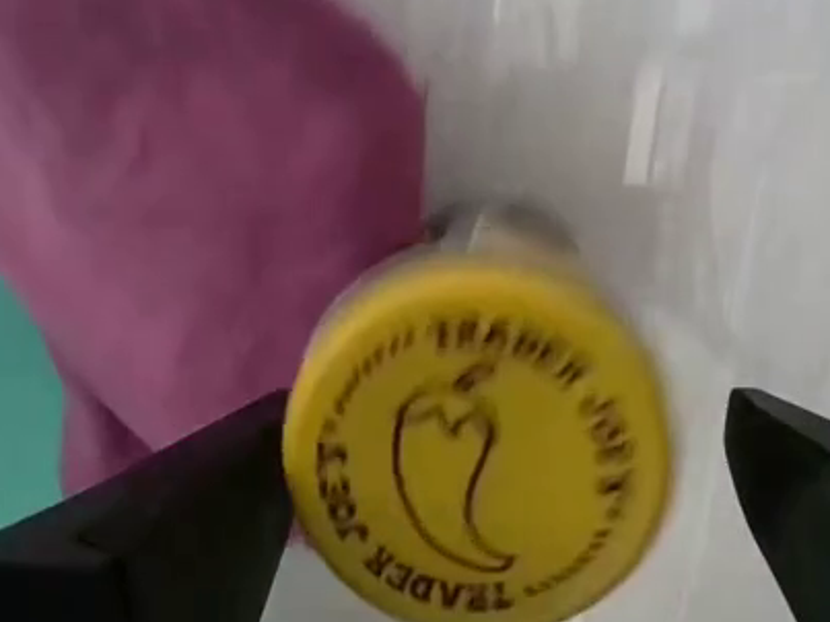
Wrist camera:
**How far are the gripper fingertips from the yellow-lidded jar near (478, 452)? No need to be exact. Spell it out.**
Three centimetres.

